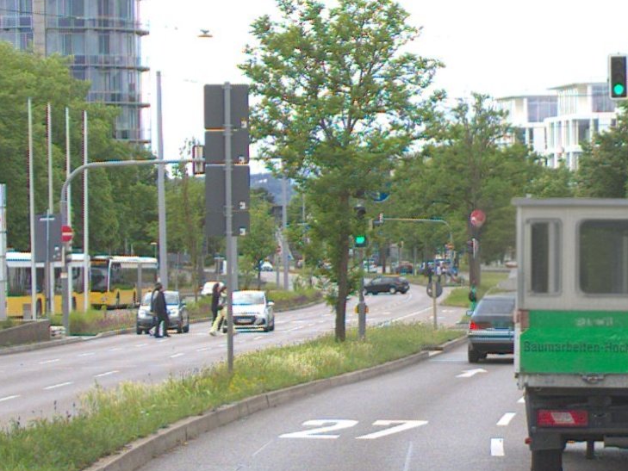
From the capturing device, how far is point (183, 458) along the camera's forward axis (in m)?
25.6

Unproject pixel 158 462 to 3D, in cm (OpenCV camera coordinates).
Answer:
(-125, 182, 2366)

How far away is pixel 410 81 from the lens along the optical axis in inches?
2289

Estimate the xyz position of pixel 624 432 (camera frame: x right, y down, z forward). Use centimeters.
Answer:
(235, 148, 2230)

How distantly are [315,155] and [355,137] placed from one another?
0.91 m

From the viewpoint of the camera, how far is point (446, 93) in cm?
5909

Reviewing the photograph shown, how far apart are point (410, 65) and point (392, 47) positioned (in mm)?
896

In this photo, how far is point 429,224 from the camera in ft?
193

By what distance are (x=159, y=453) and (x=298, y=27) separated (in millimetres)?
33744

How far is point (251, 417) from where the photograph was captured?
106 ft

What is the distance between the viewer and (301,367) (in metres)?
41.7

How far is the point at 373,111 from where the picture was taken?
185 feet

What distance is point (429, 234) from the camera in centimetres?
5890

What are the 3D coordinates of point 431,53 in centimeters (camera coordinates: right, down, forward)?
(237, -365, 5983)

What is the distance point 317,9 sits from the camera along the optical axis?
5706 centimetres
